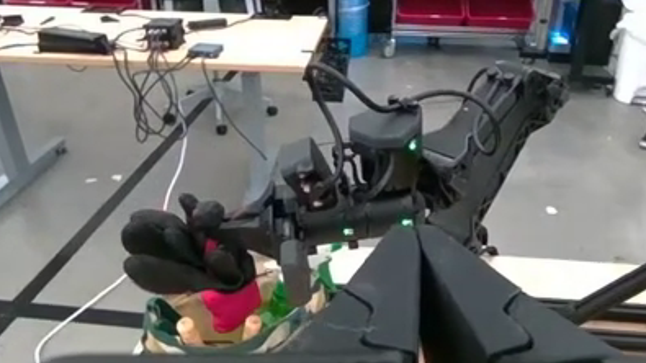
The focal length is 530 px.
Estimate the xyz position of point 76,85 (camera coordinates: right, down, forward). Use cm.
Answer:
(-173.4, -68.1, 386.7)

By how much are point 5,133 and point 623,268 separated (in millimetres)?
2668

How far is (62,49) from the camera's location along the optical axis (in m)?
2.025

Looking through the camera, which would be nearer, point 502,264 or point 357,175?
point 357,175

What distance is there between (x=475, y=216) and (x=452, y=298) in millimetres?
588

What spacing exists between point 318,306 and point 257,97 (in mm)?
2285

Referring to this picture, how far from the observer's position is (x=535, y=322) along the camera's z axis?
64mm

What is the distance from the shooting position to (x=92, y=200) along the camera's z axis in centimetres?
261.6

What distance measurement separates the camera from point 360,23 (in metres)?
4.199

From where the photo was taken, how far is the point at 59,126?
3304 mm

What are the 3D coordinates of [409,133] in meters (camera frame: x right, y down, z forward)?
(0.078, -0.043, 0.468)

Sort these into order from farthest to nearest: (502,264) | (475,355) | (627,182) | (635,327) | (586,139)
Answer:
(586,139) → (627,182) → (502,264) → (635,327) → (475,355)

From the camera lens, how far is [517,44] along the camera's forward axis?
419.1 cm

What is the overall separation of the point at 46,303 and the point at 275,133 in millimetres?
1548

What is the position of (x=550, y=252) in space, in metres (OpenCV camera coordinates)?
(0.971, 0.304, 2.188)

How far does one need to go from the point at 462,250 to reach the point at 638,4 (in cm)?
389.6

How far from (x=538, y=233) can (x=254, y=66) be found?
1431 mm

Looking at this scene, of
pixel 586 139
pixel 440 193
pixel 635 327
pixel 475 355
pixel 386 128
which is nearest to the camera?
pixel 475 355

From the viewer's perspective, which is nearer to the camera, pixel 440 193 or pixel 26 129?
pixel 440 193

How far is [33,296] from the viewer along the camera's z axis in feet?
6.741

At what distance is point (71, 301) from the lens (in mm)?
2023

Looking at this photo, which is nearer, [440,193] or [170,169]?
[440,193]

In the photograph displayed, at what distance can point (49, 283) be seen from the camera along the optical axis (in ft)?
6.942
